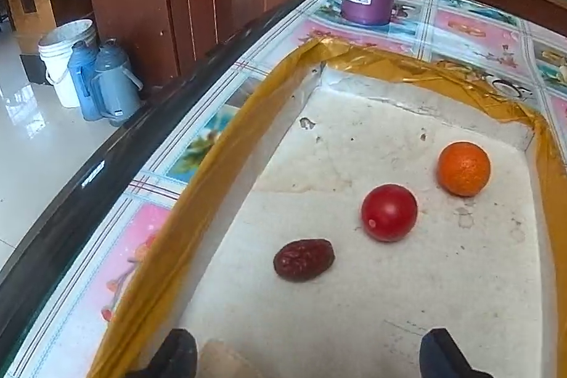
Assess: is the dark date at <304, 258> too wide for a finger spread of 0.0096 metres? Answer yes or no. yes
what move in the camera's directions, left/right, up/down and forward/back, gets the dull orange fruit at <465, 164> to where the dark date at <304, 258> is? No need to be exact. left 0.10 metres, down 0.05 metres and back 0.03 metres
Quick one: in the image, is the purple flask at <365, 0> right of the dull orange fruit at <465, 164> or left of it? left
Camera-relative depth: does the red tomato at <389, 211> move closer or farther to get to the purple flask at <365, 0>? farther
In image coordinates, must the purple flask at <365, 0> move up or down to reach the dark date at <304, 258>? down
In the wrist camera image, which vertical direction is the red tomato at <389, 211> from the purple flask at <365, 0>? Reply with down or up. down
